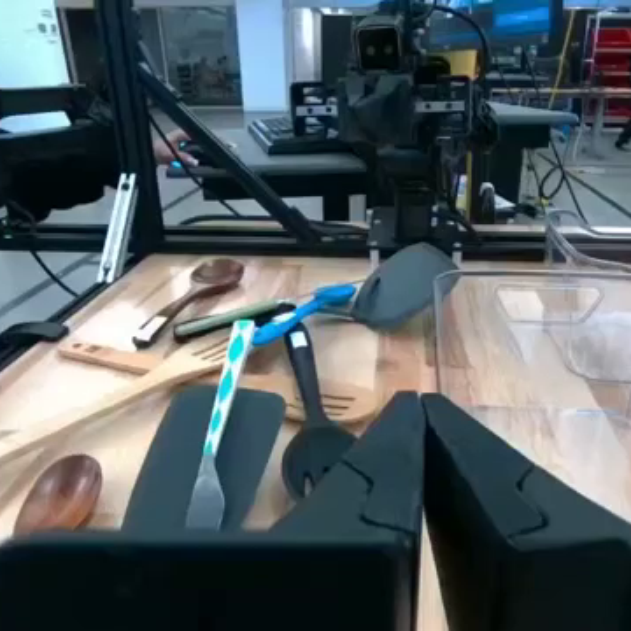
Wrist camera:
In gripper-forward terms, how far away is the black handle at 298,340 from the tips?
Approximately 14.2in.
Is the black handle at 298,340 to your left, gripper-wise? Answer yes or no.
yes
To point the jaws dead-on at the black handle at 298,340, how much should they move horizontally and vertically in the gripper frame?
Left by 2.8in / down by 5.4in.
